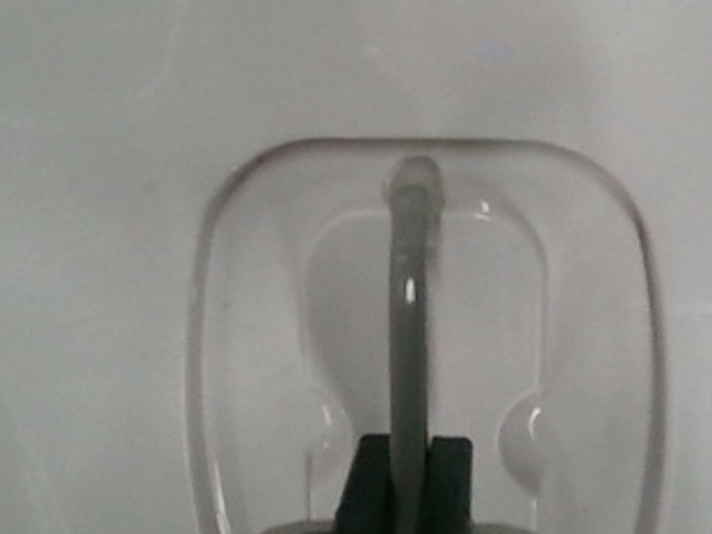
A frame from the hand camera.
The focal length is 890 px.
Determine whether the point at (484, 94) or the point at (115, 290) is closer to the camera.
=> point at (484, 94)
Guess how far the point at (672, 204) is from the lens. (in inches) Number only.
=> 6.3
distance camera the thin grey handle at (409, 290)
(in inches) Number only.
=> 6.5
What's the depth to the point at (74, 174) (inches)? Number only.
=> 7.0
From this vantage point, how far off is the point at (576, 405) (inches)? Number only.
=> 6.8
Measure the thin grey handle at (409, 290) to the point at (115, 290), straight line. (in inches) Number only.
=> 2.4
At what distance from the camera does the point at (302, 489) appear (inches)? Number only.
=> 7.5
